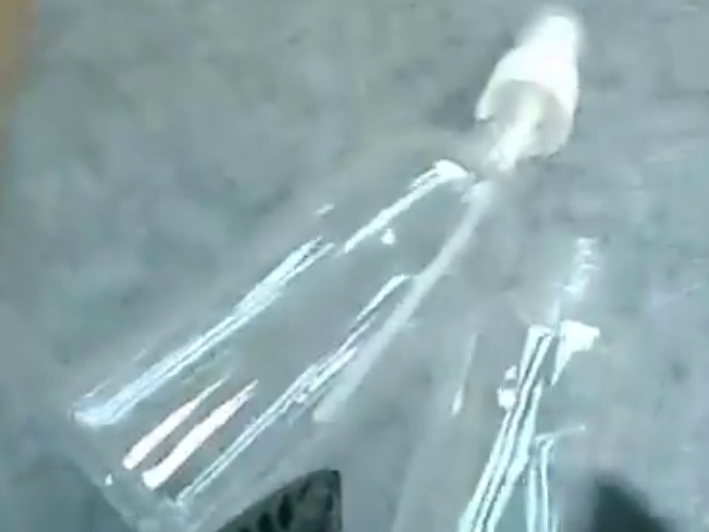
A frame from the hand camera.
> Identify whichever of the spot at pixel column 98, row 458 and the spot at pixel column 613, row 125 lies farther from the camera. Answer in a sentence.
For the spot at pixel column 98, row 458 versus the spot at pixel column 613, row 125, the deeper object is the spot at pixel column 613, row 125.
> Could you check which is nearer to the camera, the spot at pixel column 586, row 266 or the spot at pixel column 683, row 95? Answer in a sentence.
Between the spot at pixel column 586, row 266 and the spot at pixel column 683, row 95, the lens is nearest to the spot at pixel column 586, row 266.
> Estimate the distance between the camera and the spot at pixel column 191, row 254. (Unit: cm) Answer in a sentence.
Looking through the camera, the spot at pixel column 191, row 254 is about 19.7 centimetres away.
